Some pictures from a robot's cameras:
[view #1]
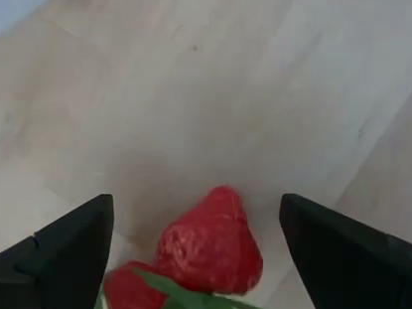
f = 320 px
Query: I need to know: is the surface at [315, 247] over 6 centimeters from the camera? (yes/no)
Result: Yes.
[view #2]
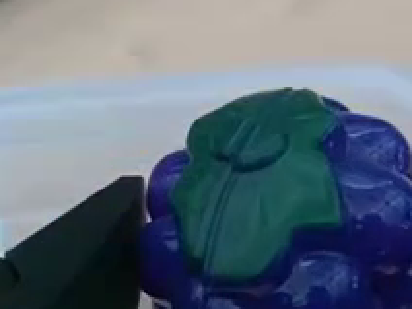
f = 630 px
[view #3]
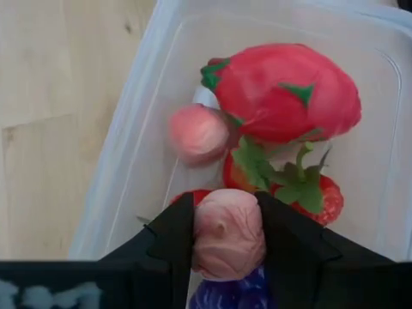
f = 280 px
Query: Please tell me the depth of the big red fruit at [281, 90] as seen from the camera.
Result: 12 centimeters.
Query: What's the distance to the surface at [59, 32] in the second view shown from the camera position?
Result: 22 centimeters.
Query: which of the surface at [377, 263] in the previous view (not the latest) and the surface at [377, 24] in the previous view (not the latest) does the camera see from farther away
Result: The surface at [377, 24] in the previous view (not the latest).
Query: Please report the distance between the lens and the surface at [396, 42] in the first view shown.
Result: 11 centimeters.
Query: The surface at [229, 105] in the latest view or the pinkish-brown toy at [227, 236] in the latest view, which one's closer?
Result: The pinkish-brown toy at [227, 236] in the latest view.
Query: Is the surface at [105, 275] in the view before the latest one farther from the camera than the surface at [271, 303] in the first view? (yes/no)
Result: No.
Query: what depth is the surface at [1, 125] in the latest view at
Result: 16 centimeters.
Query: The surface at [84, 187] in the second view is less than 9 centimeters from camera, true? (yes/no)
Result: No.
